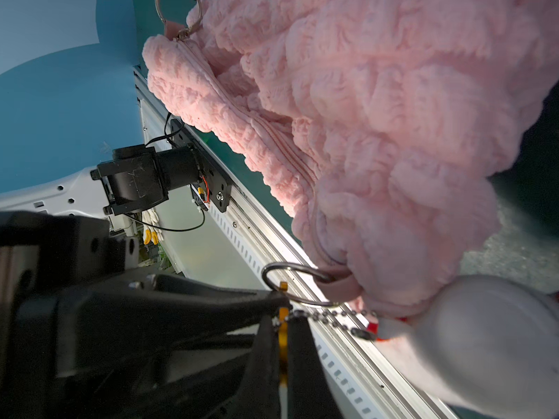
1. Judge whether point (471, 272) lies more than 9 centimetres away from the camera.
Yes
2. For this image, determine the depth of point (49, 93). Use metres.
~0.478 metres
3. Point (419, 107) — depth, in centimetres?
~7.7 centimetres
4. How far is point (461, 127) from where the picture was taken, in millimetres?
~71 millimetres
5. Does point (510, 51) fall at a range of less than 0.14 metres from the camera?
Yes
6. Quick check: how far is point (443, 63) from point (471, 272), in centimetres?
~14.7 centimetres
